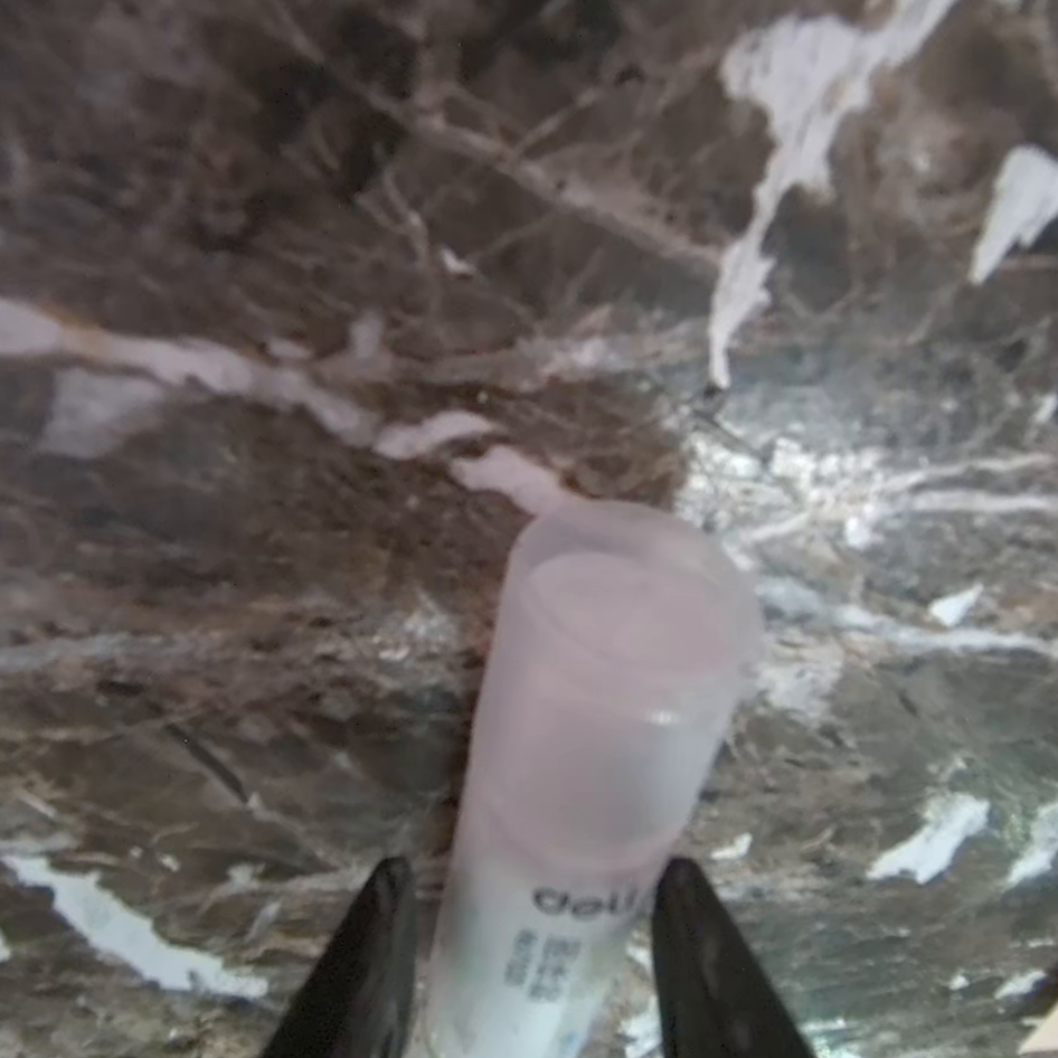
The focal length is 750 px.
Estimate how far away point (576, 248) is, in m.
0.069
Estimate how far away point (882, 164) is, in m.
0.068
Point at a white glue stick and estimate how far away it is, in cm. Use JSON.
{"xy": [572, 767], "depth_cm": 7.4}
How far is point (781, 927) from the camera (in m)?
0.137
